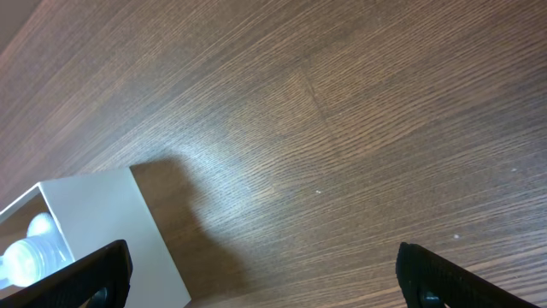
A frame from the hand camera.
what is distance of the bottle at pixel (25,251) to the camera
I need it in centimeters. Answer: 24.0
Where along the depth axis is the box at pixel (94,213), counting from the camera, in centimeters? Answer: 28.6
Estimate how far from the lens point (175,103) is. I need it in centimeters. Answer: 31.9
